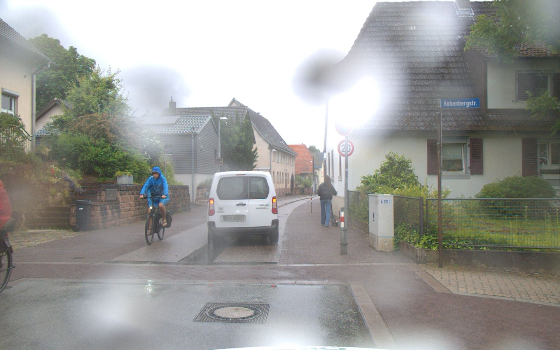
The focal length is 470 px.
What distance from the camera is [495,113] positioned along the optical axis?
58.8ft

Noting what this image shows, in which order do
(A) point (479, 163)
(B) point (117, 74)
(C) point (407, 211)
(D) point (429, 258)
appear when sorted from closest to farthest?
(D) point (429, 258) < (C) point (407, 211) < (A) point (479, 163) < (B) point (117, 74)

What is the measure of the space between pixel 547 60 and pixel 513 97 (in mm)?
1736

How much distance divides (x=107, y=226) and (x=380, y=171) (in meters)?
9.56

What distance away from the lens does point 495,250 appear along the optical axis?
7.88 meters

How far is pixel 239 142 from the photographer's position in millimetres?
43909

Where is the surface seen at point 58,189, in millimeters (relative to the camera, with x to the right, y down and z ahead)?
(-7895, 581, 16436)

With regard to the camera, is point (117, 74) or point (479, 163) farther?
point (117, 74)

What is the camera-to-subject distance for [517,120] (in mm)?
17623

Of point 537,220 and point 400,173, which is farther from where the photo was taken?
point 400,173

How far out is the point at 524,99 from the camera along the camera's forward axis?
1796cm

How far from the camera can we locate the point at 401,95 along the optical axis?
18674 mm

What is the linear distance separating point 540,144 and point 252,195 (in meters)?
12.1

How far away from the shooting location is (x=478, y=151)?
688 inches

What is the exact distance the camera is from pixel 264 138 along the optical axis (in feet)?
214

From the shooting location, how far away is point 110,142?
21.1 metres

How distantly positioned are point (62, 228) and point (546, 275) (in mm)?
13413

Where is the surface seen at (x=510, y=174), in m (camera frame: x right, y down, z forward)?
(8.40, 0.08, 17.50)

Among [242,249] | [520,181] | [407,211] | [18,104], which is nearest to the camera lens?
[407,211]

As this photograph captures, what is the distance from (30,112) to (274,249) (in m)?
14.3

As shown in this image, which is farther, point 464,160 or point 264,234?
point 464,160

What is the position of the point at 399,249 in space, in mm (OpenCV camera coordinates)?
(2299, 1467, 9393)

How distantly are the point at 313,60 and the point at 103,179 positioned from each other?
13601 mm
